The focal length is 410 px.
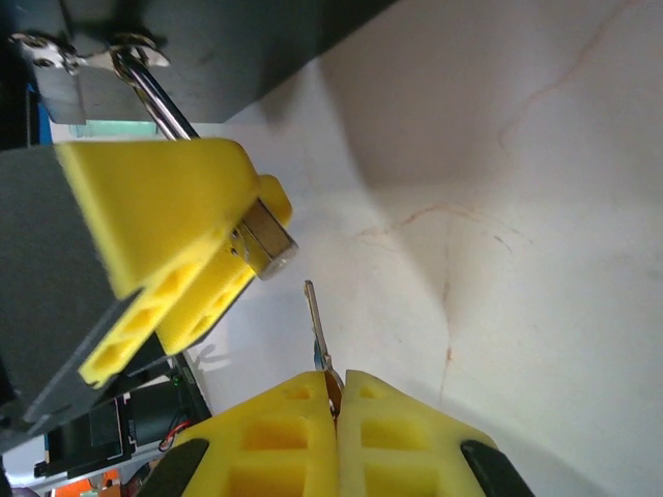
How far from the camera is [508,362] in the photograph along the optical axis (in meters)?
0.081

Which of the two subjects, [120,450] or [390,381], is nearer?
[390,381]

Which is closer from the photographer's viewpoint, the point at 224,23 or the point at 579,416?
the point at 579,416

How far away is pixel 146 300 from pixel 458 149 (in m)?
0.072

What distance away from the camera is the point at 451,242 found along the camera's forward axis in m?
0.091

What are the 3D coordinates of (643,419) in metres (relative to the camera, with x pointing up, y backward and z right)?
(-0.026, -0.061, 0.047)

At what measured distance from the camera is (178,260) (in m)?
0.083

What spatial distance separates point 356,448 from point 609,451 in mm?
42

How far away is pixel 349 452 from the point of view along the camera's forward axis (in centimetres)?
6.0

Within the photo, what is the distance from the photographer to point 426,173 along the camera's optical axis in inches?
3.76

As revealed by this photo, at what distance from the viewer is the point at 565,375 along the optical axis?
7.1cm

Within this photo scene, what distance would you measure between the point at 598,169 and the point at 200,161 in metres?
0.076

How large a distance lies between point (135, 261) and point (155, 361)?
0.217 ft

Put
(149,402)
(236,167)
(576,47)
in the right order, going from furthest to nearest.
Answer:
(149,402) → (236,167) → (576,47)

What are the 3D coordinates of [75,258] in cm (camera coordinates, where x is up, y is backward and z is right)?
(-0.2, -7.6, -4.8)

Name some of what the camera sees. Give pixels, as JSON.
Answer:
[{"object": "key", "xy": [317, 329]}]

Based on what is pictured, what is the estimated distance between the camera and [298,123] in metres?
0.151

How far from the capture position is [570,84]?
0.064 m
